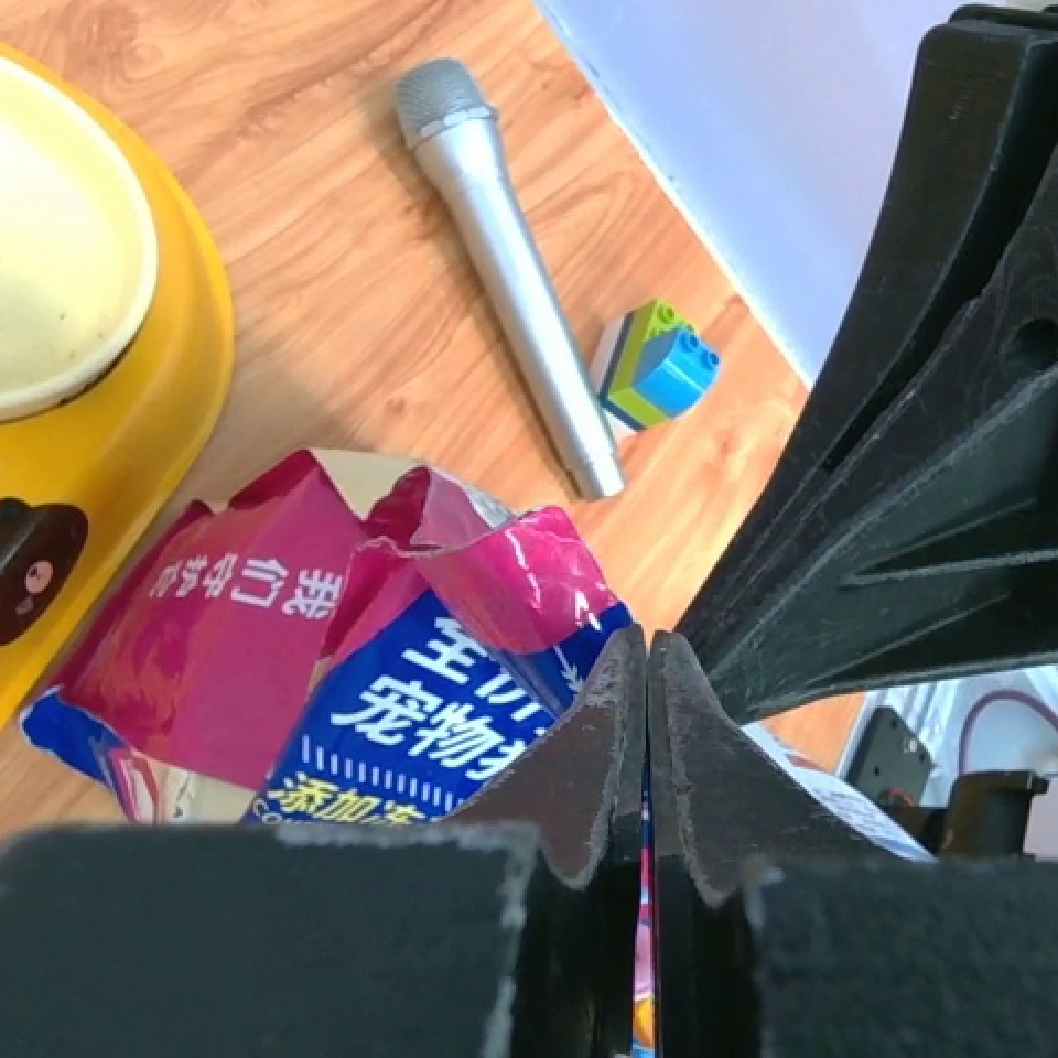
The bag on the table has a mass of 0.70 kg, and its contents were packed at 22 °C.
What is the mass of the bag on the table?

The bag has a mass of 0.70 kg.

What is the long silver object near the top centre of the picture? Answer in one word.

Microphone

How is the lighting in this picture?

The scene is brightly lit, with shiny reflections on the crumpled bag.

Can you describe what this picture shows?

My black gripper is over a wood-grain table that holds a silver microphone, small toy blocks, a crumpled pink and blue bag with Chinese text, and a yellow stand with a cream bowl.

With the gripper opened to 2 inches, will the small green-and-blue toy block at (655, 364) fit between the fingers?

no

